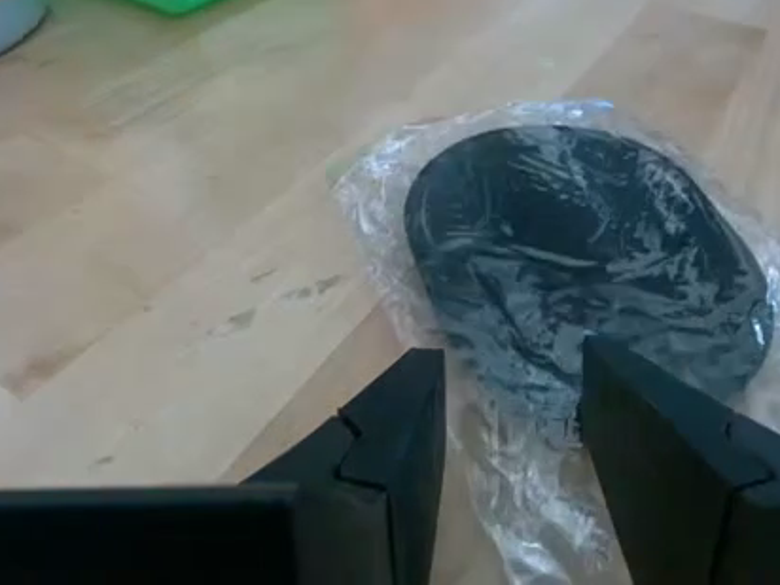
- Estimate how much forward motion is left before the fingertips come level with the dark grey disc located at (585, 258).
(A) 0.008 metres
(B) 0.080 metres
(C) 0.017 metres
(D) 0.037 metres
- (D)
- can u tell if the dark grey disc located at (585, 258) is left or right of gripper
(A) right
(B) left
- (A)
